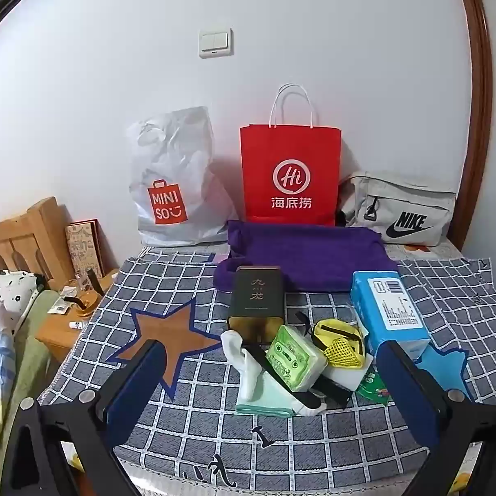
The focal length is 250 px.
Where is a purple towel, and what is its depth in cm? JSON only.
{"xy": [318, 258], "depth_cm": 55.4}
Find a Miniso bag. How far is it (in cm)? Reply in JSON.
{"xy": [184, 204], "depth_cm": 50.6}
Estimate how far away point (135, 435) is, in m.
0.231
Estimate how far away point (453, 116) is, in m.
0.525
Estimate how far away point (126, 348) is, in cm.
34.6
